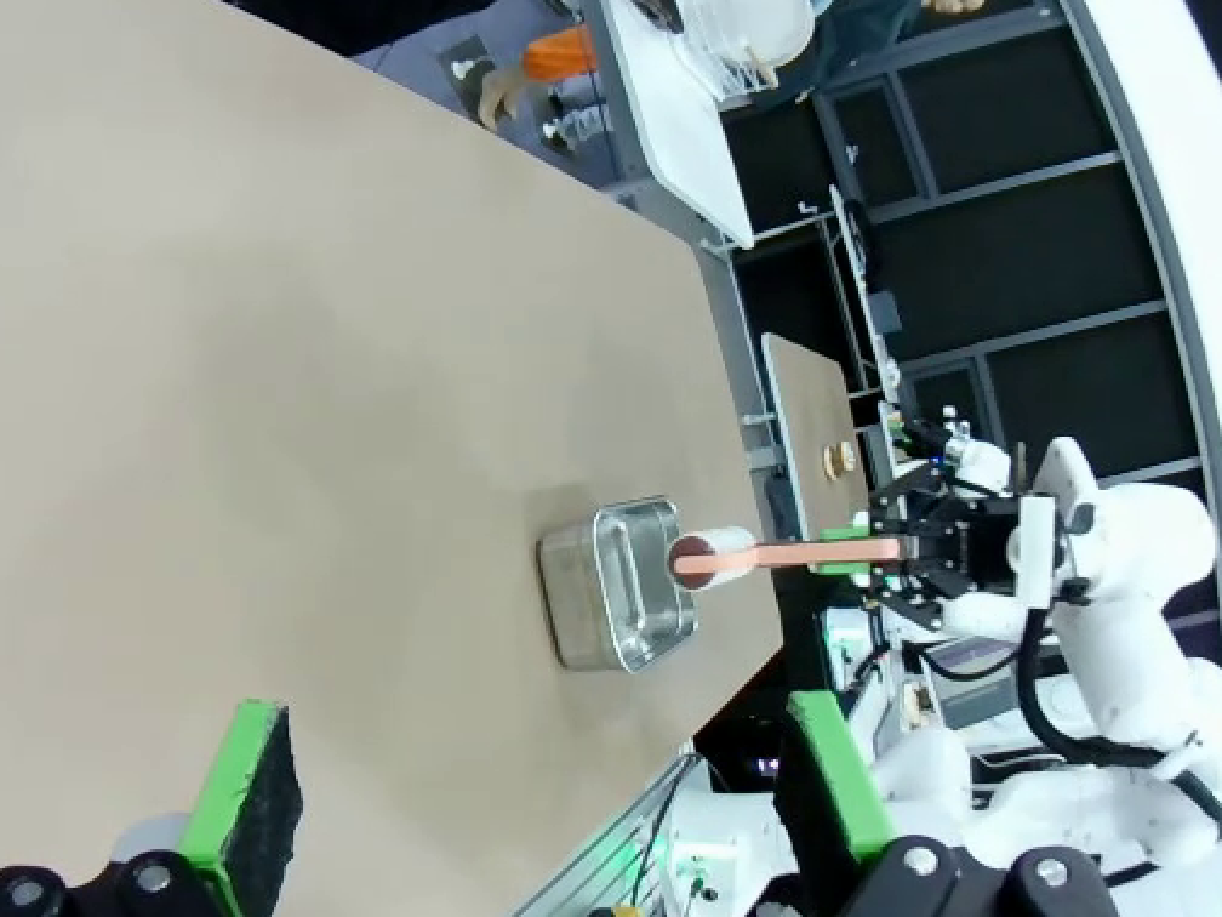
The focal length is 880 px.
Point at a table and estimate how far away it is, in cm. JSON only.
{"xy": [117, 367], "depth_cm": 36.9}
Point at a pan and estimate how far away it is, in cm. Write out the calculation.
Position in the image: (602, 595)
Opposite edges: (601, 509), (631, 671)
Size in the image = √((631 - 601)² + (671 - 509)²) = 165 px
True size ≈ 12.5 cm
Depth = focal length × true size / size in the image = 880 × 12.5 / 165 = 66.7 cm
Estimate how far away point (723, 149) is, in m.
1.685
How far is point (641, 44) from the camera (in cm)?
133.6
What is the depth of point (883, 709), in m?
2.467
